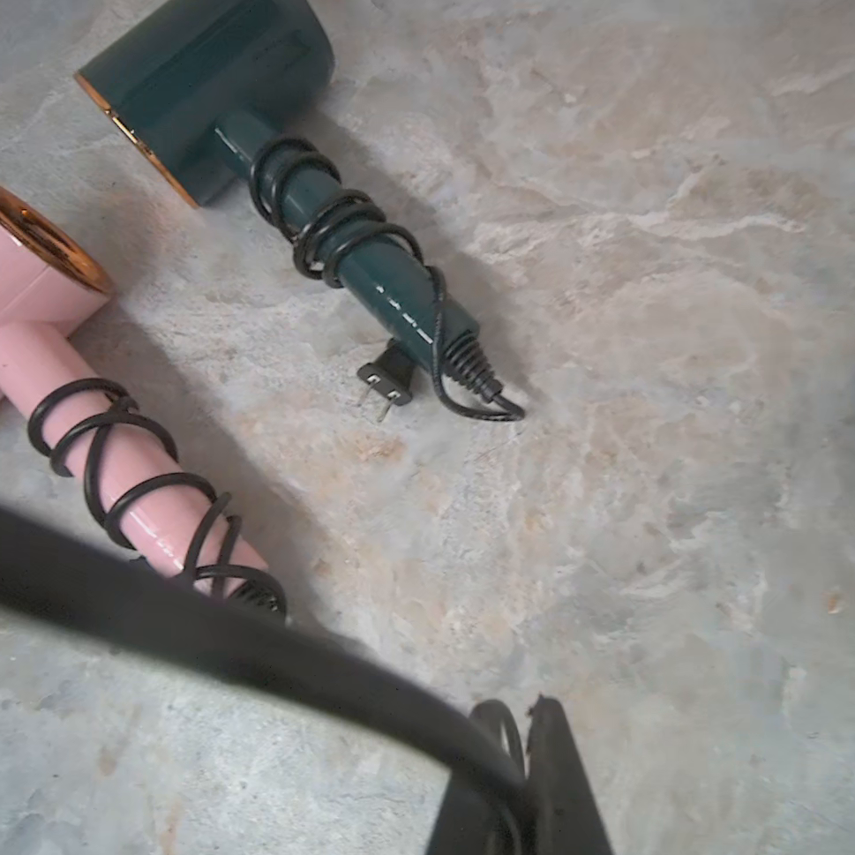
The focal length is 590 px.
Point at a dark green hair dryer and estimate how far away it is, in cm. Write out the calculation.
Position in the image: (206, 80)
Edge pixels: (162, 6), (524, 415)
Apparent span = √((524 - 162)² + (415 - 6)²) = 546 px
Real span ≈ 26.7 cm
Distance = focal length · real span / apparent span = 590 · 26.7 / 546 = 28.9 cm
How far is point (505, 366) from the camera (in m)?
0.31
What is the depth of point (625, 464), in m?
0.30
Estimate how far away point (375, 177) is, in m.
0.35
